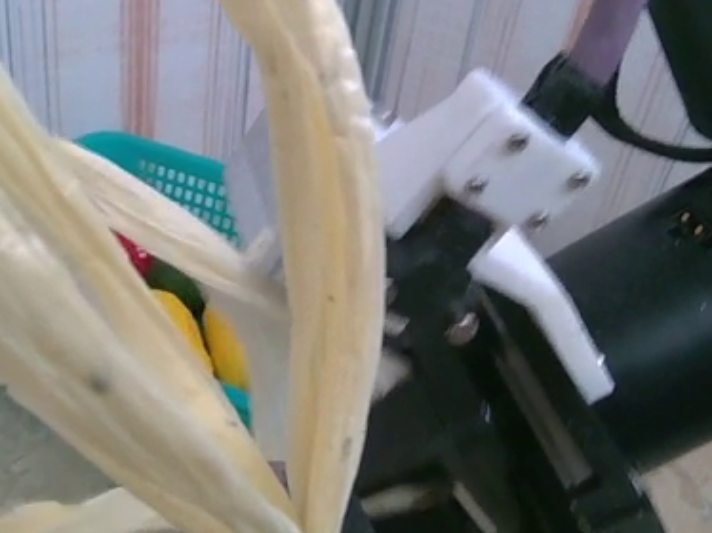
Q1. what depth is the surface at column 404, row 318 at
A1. 13.6 cm

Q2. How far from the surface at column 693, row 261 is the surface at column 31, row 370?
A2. 14.4 cm

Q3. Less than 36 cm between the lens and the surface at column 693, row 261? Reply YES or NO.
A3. YES

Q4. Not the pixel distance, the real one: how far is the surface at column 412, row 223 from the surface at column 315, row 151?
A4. 4.4 cm

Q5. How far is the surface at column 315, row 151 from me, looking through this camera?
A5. 8.3 cm

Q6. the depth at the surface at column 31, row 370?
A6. 6.8 cm

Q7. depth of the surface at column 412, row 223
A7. 12.4 cm

